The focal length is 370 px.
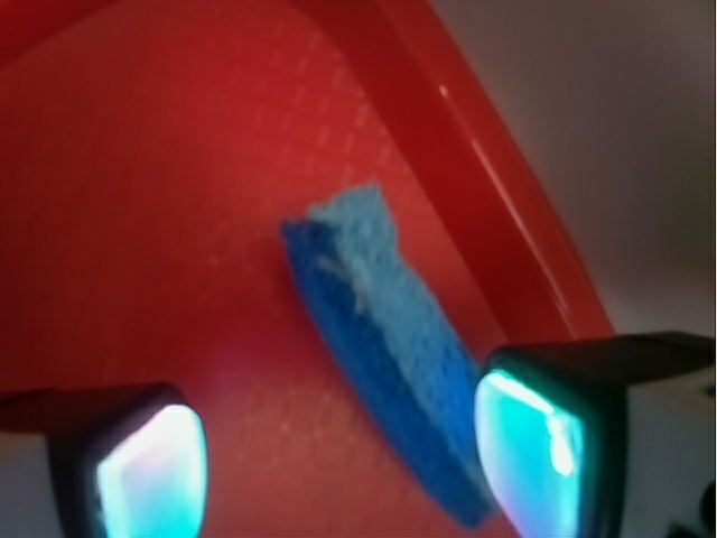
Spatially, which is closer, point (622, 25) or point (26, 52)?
point (26, 52)

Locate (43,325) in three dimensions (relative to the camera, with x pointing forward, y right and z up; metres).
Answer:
(0.076, -0.065, -0.011)

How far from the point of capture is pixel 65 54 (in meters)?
0.081

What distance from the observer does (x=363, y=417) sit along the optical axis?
0.292 ft

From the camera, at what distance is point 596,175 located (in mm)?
108

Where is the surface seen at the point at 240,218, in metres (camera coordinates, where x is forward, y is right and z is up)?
(0.087, -0.024, 0.013)

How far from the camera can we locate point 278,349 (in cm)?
8.6

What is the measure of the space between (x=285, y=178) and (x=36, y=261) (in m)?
0.059

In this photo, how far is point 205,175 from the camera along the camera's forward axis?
86 millimetres

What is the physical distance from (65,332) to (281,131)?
6.7 cm

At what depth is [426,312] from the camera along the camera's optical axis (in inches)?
2.57

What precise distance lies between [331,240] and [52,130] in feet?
0.239

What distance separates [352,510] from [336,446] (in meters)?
0.016

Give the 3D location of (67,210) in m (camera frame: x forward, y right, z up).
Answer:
(0.079, -0.061, 0.014)

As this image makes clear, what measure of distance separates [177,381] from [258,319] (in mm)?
22

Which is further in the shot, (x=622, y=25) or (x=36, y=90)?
(x=622, y=25)

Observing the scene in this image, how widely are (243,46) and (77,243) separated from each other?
0.062 metres

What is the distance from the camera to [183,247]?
0.083 metres

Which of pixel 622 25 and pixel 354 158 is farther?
pixel 622 25

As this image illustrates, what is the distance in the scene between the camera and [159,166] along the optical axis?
84 millimetres

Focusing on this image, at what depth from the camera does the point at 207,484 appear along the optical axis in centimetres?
8.0
